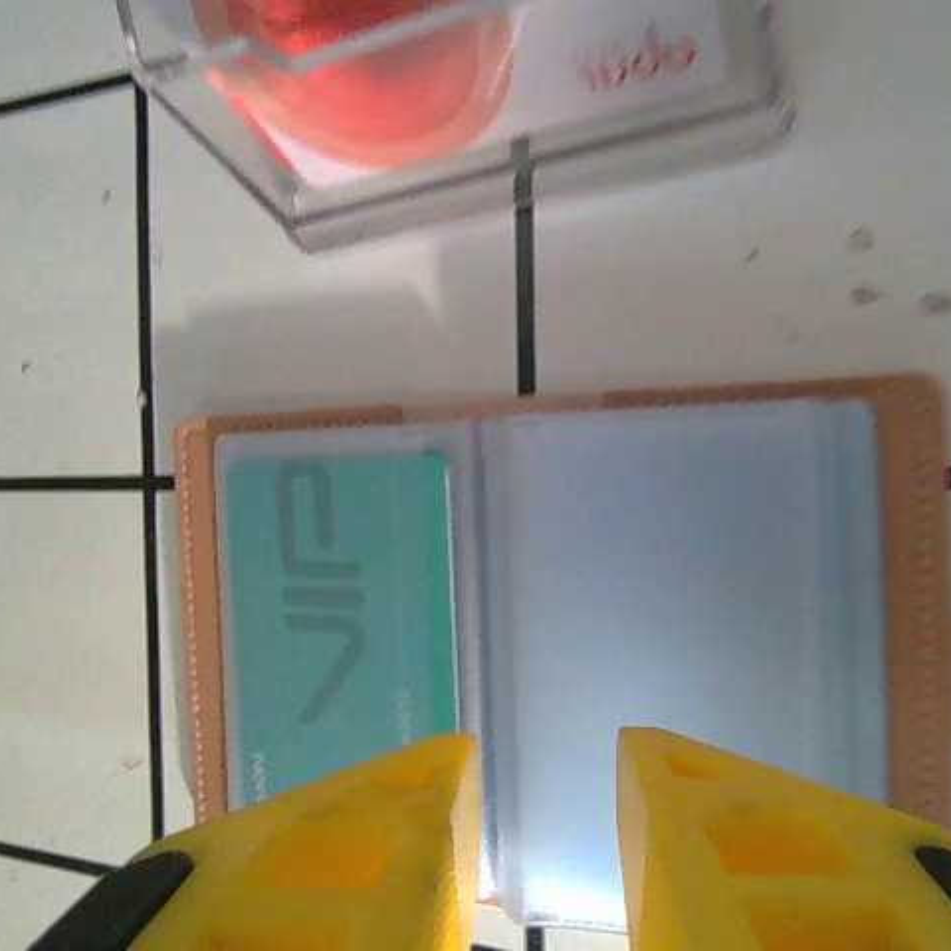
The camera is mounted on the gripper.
the teal card distance from fingertips	8.5 cm.
L/R offset from the jaws to the card holder located at [565, 484]	Right by 0.5 cm.
the card holder located at [565, 484] forward offset from the fingertips along the gripper's pointing direction	6.5 cm.
